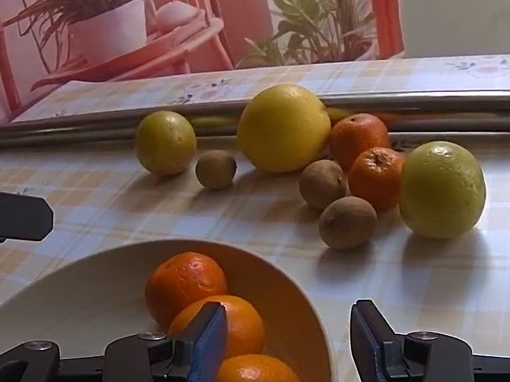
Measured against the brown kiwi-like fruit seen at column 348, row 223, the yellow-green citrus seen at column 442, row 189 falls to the right in the image.
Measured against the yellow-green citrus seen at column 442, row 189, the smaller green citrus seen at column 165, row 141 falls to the left in the image.
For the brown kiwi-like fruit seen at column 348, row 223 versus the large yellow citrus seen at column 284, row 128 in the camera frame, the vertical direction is down.
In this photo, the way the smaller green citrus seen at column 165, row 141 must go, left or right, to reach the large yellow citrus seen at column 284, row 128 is right.
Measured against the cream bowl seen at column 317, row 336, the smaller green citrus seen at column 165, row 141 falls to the left in the image.
